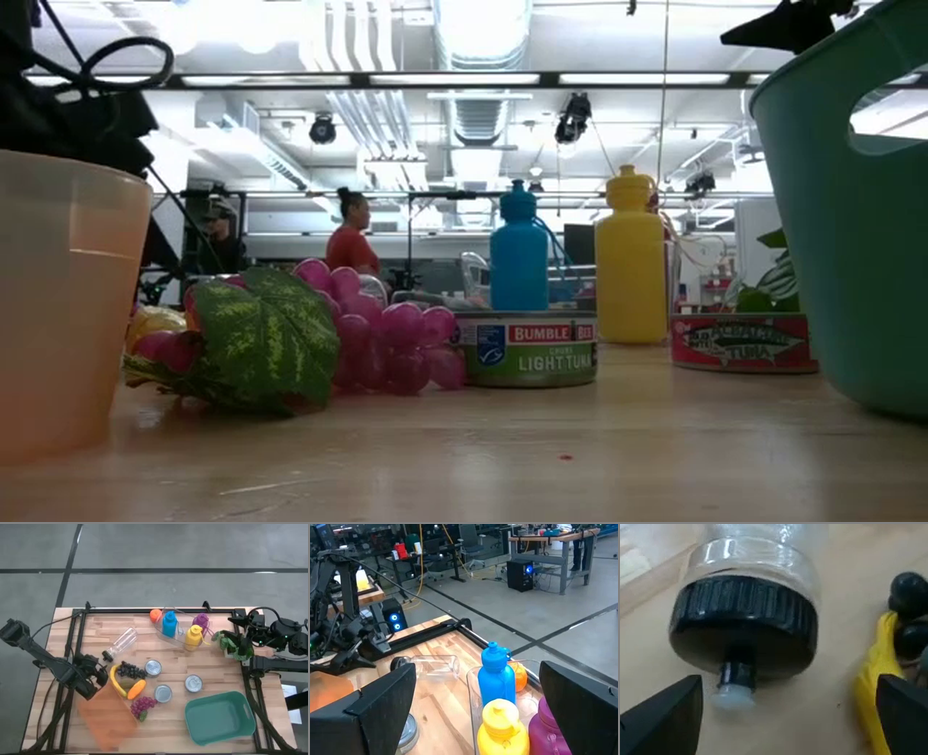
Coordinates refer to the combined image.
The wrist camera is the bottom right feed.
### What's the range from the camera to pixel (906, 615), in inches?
About 7.4 in from the camera.

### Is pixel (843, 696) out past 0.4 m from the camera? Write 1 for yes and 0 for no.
0

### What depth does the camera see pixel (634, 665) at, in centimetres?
I'd estimate 19.6 cm.

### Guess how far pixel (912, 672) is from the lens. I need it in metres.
0.183 m.

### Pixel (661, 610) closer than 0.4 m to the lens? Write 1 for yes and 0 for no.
1

